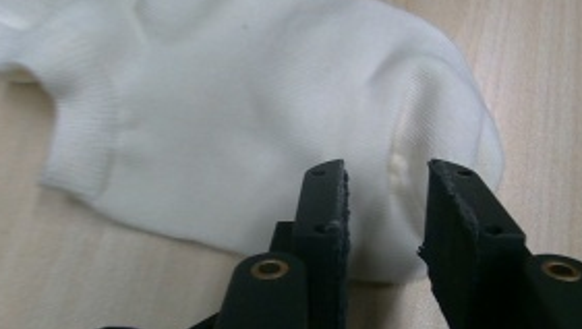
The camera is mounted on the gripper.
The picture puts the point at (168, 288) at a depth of 119 millimeters.
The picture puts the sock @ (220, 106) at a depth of 133 millimeters.
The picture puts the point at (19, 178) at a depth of 127 millimeters.
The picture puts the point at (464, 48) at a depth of 141 millimeters.
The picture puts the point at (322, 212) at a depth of 80 millimeters.
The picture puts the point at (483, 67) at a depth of 139 millimeters.
